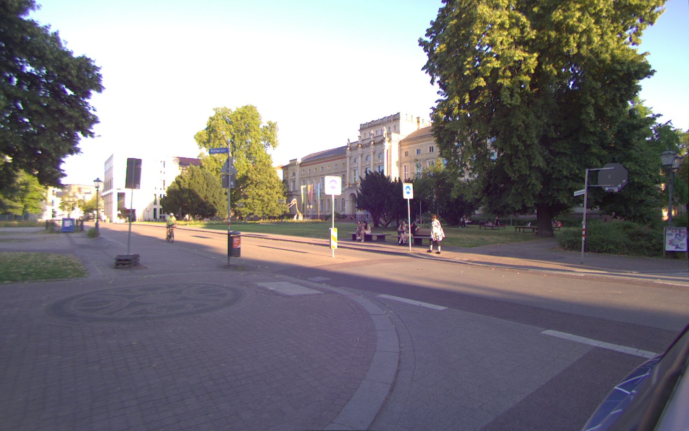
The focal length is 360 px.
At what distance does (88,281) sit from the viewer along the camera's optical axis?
7436mm

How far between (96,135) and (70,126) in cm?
115

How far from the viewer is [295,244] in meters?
19.6

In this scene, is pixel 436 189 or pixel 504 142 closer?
pixel 504 142

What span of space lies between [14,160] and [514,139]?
22.1 m

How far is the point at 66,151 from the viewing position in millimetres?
10780

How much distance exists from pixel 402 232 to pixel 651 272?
10327mm

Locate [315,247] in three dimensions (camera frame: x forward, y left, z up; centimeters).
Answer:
(1795, 120, -173)

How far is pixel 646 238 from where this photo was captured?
15.3m

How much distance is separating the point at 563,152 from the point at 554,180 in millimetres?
1637

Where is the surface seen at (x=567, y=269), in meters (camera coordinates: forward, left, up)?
(11.05, -7.07, -1.74)

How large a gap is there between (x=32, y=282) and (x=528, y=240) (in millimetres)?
21906

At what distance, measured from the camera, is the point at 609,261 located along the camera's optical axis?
41.9 ft

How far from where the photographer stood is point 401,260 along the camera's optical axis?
493 inches

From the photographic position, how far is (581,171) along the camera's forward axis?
20.8 meters

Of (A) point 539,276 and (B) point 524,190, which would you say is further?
(B) point 524,190

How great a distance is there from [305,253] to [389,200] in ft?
54.9

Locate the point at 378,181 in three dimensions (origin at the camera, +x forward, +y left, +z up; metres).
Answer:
(31.12, -3.37, 2.50)

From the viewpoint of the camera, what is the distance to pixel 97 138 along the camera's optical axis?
37.0ft

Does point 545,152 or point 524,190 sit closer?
point 524,190

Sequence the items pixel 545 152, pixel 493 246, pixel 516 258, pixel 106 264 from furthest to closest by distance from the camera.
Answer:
1. pixel 545 152
2. pixel 493 246
3. pixel 516 258
4. pixel 106 264

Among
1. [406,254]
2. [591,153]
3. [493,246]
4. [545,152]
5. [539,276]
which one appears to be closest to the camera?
[539,276]

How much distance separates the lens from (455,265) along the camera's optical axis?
11353 mm
